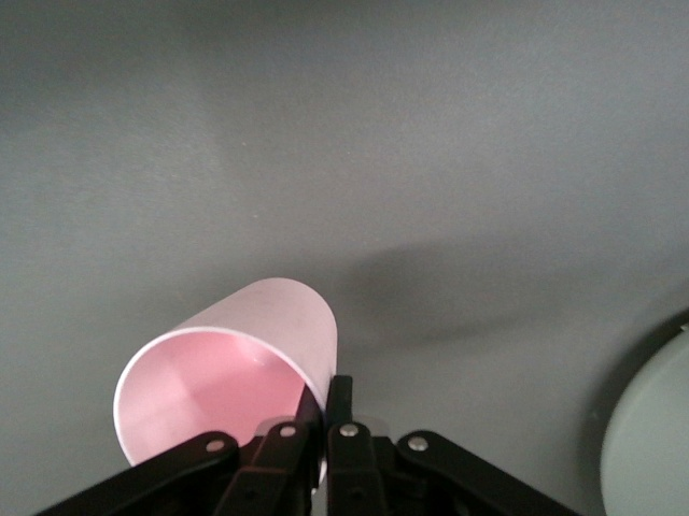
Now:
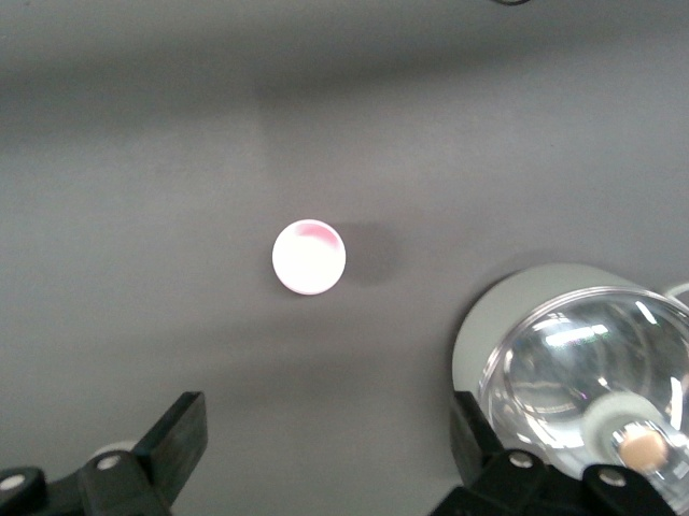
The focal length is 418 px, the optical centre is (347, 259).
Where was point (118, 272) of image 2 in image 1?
[7, 371]
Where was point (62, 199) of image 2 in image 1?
out of view
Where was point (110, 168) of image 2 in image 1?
out of view
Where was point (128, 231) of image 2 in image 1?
[7, 303]
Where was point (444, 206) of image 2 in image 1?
[568, 194]
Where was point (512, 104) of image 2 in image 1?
out of view
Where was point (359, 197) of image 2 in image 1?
[403, 195]
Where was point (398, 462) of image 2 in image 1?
out of view
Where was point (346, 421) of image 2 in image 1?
out of view
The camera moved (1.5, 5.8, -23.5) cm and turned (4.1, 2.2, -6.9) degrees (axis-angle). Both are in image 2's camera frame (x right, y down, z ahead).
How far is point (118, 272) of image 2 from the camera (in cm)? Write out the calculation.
Match in image 1: (7, 371)
Lens distortion: small
Without the rotation = (7, 371) rotated by (-4.1, -2.2, 6.9) degrees = (-41, 363)
Parallax in x = -41 - 118 = -159 px
Pixels from centre = -41 - 347 = -388 px
Depth = (focal length * move right - pixels from centre * move ahead) / parallax = (418 * 1.5 - (-388) * (-23.5)) / (-159) = (627 - 9118) / (-159) = -8491 / (-159) = 53.4 cm
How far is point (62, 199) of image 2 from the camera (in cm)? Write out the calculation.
Match in image 1: out of view, so can't triangulate
Estimated depth ≈ 51.8 cm
